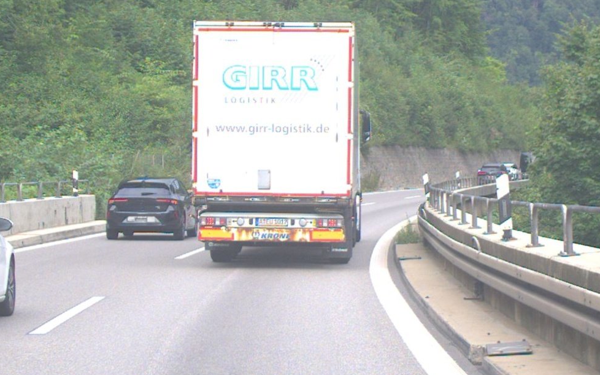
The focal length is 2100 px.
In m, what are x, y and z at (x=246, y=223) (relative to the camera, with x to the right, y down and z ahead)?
(-0.84, 0.56, 32.82)

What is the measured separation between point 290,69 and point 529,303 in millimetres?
13089

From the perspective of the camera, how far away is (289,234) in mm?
32731

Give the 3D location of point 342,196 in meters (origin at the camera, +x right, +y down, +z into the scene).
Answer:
(0.65, 0.13, 32.52)

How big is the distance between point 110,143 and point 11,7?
5583 mm

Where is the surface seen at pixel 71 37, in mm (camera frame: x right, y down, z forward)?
(-8058, -5267, 73990)

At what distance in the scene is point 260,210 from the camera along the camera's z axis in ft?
108

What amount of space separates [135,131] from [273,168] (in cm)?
4449

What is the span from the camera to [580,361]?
15704 mm

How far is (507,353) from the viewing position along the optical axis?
1676 cm

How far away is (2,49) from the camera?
236 feet

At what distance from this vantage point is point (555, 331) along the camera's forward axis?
17843 millimetres

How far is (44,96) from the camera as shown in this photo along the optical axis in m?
71.9

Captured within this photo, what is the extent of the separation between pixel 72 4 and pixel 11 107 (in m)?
9.32

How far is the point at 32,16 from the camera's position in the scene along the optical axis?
7266 centimetres

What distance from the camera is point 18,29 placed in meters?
75.0

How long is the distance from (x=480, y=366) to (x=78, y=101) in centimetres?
5725

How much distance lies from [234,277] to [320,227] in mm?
3015
